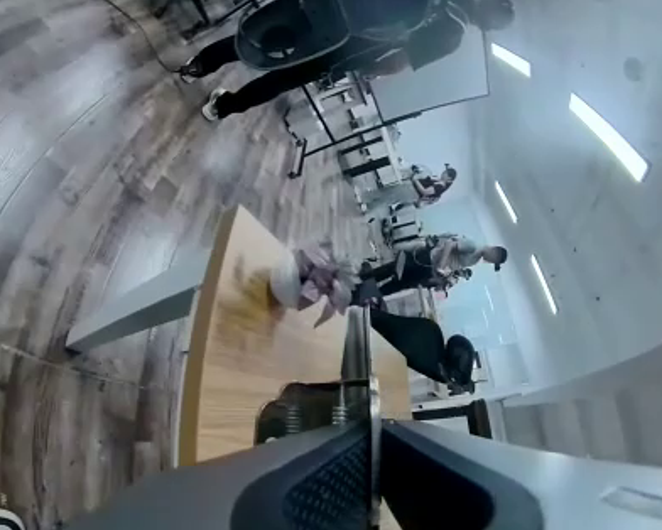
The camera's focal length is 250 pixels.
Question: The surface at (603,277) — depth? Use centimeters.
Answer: Close to 267.1 cm.

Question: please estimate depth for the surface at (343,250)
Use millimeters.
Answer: Its depth is about 2910 mm.

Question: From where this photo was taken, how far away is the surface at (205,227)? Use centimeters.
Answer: Its depth is about 122.7 cm.

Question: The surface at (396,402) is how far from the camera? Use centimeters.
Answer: The surface at (396,402) sits about 60.9 cm away.

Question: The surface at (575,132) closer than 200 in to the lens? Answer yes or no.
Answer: yes

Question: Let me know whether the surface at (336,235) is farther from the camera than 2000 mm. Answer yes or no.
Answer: yes

